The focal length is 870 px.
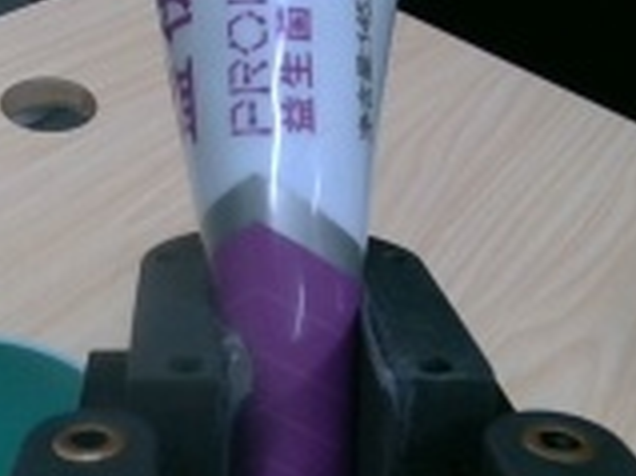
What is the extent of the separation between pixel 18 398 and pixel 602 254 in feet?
1.047

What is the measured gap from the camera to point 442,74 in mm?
542

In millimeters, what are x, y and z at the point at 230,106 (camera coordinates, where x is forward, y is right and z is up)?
(91, -9, 14)

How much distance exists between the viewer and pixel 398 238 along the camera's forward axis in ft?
1.368

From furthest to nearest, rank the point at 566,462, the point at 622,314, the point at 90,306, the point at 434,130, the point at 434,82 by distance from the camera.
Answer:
the point at 434,82 > the point at 434,130 > the point at 622,314 > the point at 90,306 > the point at 566,462

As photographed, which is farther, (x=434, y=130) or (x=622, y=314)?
(x=434, y=130)

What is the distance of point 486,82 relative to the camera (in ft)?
1.797

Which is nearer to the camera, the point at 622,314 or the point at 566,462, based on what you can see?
the point at 566,462

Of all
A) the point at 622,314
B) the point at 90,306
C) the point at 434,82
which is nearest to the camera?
the point at 90,306

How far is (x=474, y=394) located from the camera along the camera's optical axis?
8.0cm

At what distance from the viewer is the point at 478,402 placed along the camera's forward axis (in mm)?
80

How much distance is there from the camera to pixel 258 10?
0.090 m

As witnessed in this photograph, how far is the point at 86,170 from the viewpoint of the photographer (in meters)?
0.406

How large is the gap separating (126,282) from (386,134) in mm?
187

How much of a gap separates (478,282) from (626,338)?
66 millimetres

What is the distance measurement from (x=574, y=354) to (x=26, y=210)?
9.65 inches

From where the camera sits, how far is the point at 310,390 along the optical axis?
89 mm

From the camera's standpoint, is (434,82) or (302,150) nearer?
(302,150)

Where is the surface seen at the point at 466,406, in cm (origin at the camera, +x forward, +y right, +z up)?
(7.9, 1.3, -1.5)

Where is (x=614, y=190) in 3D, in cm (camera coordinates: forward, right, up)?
(48.7, 15.4, 2.5)

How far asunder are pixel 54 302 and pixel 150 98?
0.519 ft

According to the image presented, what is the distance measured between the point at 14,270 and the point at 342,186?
0.938 ft

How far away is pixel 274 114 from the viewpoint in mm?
91
